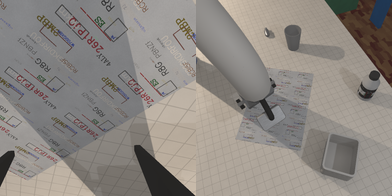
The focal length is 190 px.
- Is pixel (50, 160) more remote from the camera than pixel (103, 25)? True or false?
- True.
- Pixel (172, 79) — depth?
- Approximately 17.8cm.
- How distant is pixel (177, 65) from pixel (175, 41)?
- Approximately 2.3cm.
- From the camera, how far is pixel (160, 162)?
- Approximately 25.3cm.
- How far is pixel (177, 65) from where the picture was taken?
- Approximately 16.9cm.
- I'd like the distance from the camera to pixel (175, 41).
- Approximately 15.6cm.
